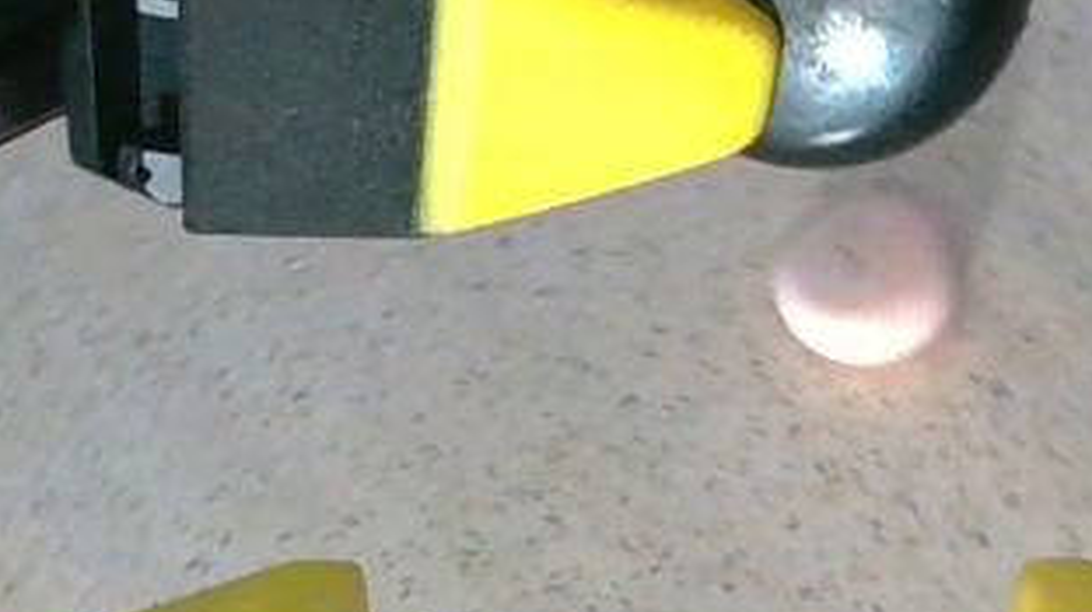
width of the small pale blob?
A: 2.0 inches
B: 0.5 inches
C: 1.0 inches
A: 2.0 inches
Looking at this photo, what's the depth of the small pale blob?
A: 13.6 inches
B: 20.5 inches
A: 13.6 inches
